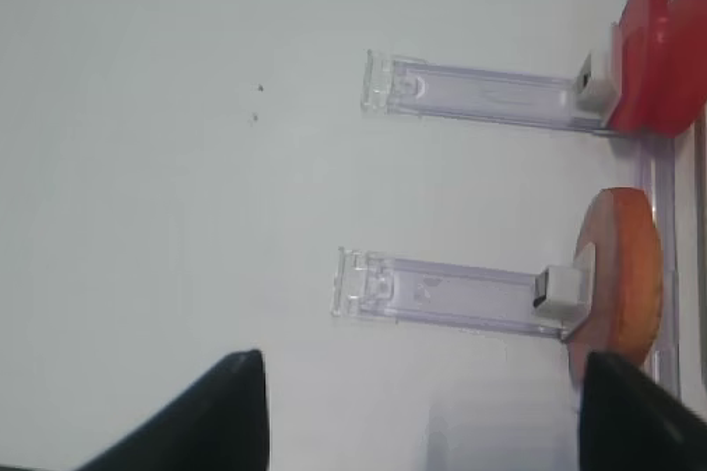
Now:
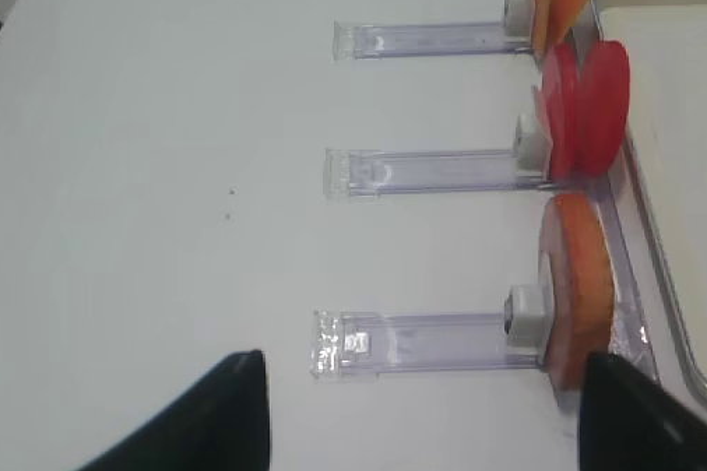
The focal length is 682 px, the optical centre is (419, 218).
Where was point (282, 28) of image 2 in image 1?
out of view
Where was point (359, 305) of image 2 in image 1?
[386, 243]
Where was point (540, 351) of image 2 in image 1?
[565, 327]
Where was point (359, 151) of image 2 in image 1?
[404, 57]
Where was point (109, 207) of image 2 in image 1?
[127, 86]
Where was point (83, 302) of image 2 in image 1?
[99, 196]
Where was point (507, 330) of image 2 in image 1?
[536, 305]
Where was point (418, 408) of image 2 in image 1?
[433, 363]
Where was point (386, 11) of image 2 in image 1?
out of view
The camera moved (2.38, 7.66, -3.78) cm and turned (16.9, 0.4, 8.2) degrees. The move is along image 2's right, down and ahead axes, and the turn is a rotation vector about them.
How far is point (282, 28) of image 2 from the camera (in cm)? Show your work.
Match in image 1: out of view, so can't triangulate
Depth by eye ≈ 56.0 cm
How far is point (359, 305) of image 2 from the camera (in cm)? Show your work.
Match in image 1: (386, 243)
Lens distortion: small
With the camera's turn undone = (386, 243) rotated by (-16.9, -0.4, -8.2) degrees = (398, 457)
Parallax in y = 457 - 305 = 152 px
Pixels from centre = 457 - 218 = 239 px
Depth = (focal length × move down - pixels from centre × move ahead) / parallax = (682 × 7.66 - 239 × (-3.78)) / 152 = (5224.12 - (-903.42)) / 152 = 6127.54 / 152 = 40.3 cm
